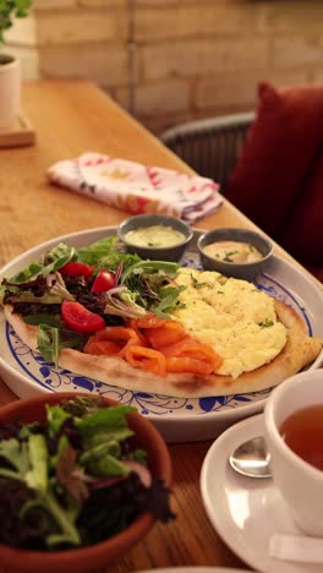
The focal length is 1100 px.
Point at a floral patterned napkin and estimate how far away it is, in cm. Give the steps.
Location: (138, 186)
Edge pixels: (49, 168), (222, 203)
Apparent size = sqrt((222 - 49)**2 + (203 - 168)**2) = 177 px
Physical size ~ 18.8 cm
Depth = focal length * physical size / apparent size = 1100 * 18.8 / 177 = 116.8 cm
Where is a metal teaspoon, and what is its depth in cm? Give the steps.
Location: (251, 458)
Edge pixels: (236, 448), (271, 473)
Apparent size = sqrt((271 - 236)**2 + (473 - 448)**2) = 43 px
Physical size ~ 2.9 cm
Depth = focal length * physical size / apparent size = 1100 * 2.9 / 43 = 74.2 cm
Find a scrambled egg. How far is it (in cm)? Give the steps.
Location: (230, 320)
Edge pixels: (178, 276), (274, 356)
Apparent size = sqrt((274 - 178)**2 + (356 - 276)**2) = 125 px
Physical size ~ 10.1 cm
Depth = focal length * physical size / apparent size = 1100 * 10.1 / 125 = 88.9 cm
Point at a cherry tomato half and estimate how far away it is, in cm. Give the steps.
Location: (81, 317)
Edge pixels: (61, 307), (103, 327)
Apparent size = sqrt((103 - 61)**2 + (327 - 307)**2) = 47 px
Physical size ~ 3.6 cm
Depth = focal length * physical size / apparent size = 1100 * 3.6 / 47 = 84.3 cm
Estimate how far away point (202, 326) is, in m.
0.875
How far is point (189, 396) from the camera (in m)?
0.823
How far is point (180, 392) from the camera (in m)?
0.822
